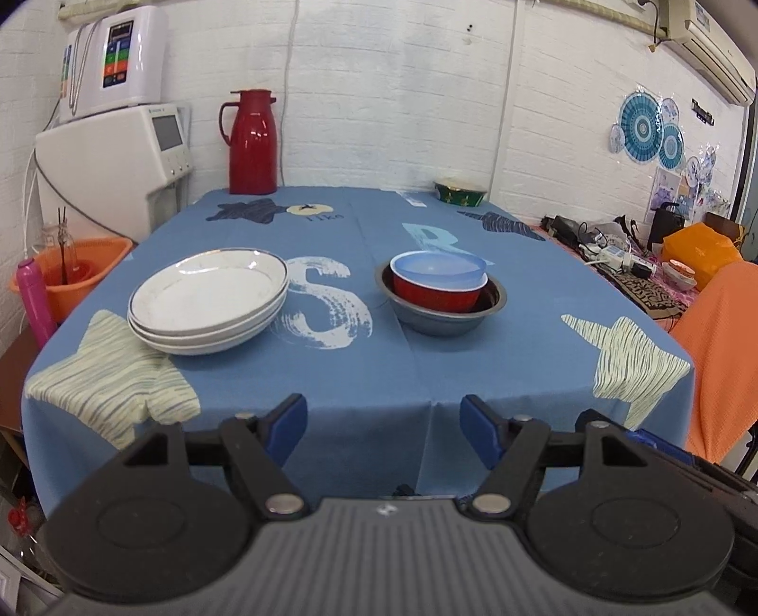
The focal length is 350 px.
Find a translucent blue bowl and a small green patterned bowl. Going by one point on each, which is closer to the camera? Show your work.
Translucent blue bowl: at (459, 276), depth ≈ 36.9 cm
Small green patterned bowl: at (456, 193), depth ≈ 92.8 cm
Compare the depths: 36.9 < 92.8
Answer: translucent blue bowl
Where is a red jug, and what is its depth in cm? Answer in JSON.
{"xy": [251, 142], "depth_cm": 79.0}
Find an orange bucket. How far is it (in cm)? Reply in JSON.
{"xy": [98, 255], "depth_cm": 69.1}
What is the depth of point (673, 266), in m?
0.917
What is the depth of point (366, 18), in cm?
74.4
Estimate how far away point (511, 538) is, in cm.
4.9
